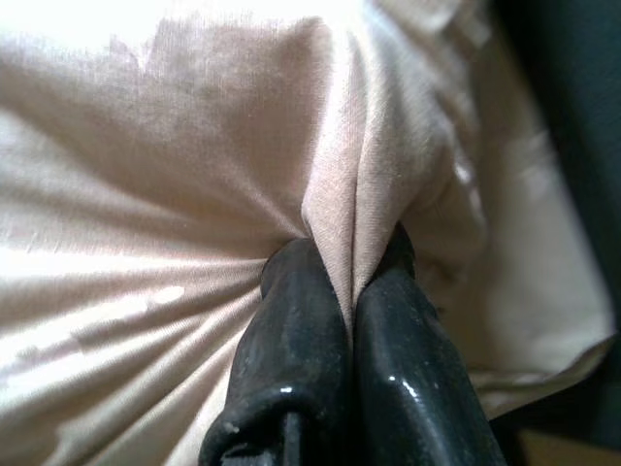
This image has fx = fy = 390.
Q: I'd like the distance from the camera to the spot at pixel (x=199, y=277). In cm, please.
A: approximately 9.4 cm
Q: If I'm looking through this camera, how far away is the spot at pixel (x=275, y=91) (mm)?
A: approximately 76 mm
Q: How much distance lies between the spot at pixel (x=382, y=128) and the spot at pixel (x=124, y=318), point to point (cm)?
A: approximately 6.9 cm
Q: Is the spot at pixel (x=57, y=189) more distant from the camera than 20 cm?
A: nope
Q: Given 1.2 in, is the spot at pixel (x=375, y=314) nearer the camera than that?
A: nope
